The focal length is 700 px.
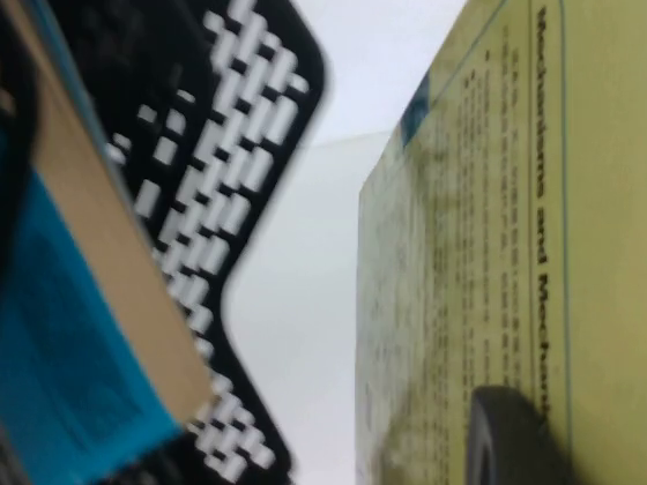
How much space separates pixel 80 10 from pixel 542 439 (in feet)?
0.98

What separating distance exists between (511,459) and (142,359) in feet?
0.63

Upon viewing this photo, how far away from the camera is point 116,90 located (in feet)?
1.08

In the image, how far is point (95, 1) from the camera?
31.7 cm

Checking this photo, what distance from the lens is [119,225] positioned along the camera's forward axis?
0.26 meters

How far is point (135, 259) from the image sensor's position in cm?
25.7

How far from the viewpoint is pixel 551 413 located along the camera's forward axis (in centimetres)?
9.6

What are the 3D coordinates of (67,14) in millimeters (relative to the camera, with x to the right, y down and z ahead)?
(-117, -104, 321)

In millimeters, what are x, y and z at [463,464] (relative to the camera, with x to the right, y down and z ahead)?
(26, 42, 131)

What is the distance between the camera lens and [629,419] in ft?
0.26

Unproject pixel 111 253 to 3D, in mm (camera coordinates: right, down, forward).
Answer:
(-77, 4, 254)

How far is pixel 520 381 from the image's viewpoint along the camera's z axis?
10.8 centimetres

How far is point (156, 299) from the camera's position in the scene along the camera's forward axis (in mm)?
258

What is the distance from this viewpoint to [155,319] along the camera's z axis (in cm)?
25.7
